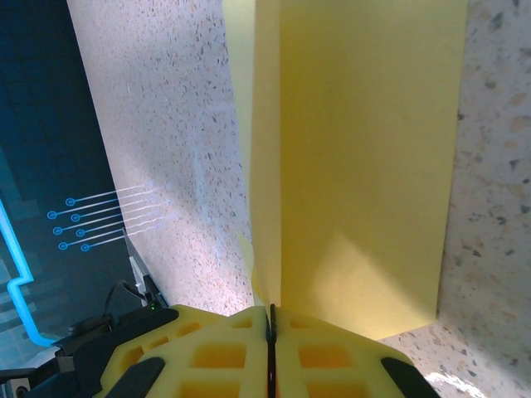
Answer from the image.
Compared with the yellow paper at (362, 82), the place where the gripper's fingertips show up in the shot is lower.
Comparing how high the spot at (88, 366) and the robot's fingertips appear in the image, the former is lower.
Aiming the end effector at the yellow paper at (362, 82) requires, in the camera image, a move up.
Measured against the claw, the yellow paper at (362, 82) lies right.
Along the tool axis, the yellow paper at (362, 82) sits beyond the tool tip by 0.025 m.
